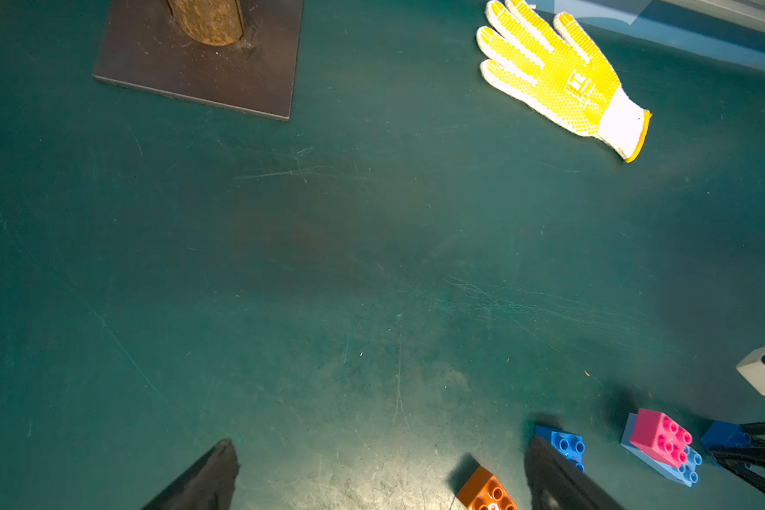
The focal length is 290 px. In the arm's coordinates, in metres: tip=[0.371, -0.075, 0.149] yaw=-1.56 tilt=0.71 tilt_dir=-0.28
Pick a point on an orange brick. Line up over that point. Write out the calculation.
Orange brick: at (486, 493)
Where the gripper would land: (339, 376)
Gap right in the picture ~ 0.111 m
Gap up in the picture ~ -0.080 m
Picture right, in the arm's axes = (cos(yaw), sin(yaw)) = (cos(-1.56), sin(-1.56)) = (0.011, -1.000)
Picture up, in the arm's axes = (-sin(yaw), cos(yaw)) = (1.000, 0.011)
Move = gap right * picture right + gap up * picture up = 0.111 * (0.011, -1.000) + (-0.080) * (1.000, 0.011) = (-0.079, -0.112) m
Goal = tip + move = (0.371, -0.075) + (-0.079, -0.112) = (0.292, -0.187) m
Length of the move = sqrt((-0.079)**2 + (-0.112)**2) = 0.137 m
Lined up before moving (within 0.02 m)? 0.137 >= 0.02, so no
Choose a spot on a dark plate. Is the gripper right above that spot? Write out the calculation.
Dark plate: at (195, 68)
Where the gripper would land: (339, 376)
Gap right in the picture ~ -0.127 m
Gap up in the picture ~ 0.236 m
Picture right, in the arm's axes = (cos(yaw), sin(yaw)) = (cos(-1.56), sin(-1.56)) = (0.011, -1.000)
Picture up, in the arm's axes = (-sin(yaw), cos(yaw)) = (1.000, 0.011)
Move = gap right * picture right + gap up * picture up = -0.127 * (0.011, -1.000) + 0.236 * (1.000, 0.011) = (0.235, 0.130) m
Goal = tip + move = (0.371, -0.075) + (0.235, 0.130) = (0.606, 0.055) m
Length of the move = sqrt(0.235**2 + 0.130**2) = 0.269 m
Lined up (within 0.02 m)? 0.269 >= 0.02, so no
